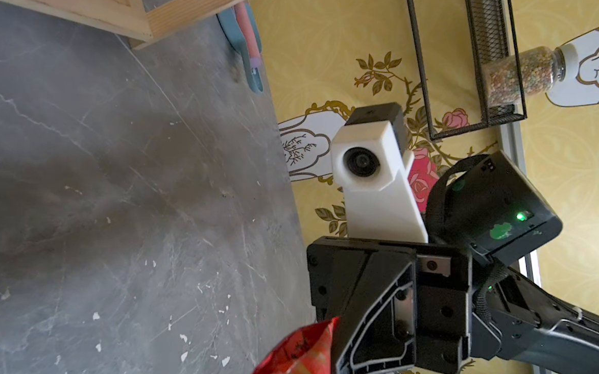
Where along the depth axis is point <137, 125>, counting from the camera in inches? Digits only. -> 10.8
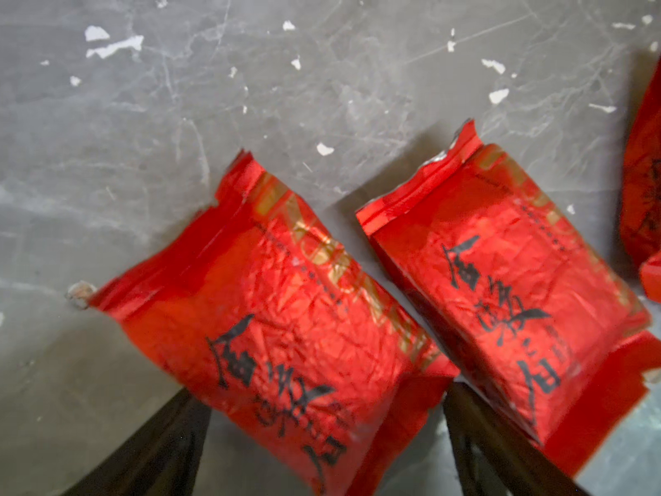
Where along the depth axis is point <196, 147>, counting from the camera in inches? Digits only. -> 4.3
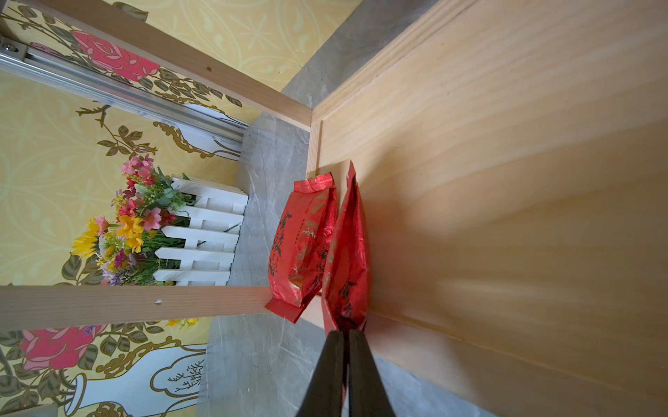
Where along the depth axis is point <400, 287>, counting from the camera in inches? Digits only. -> 4.8
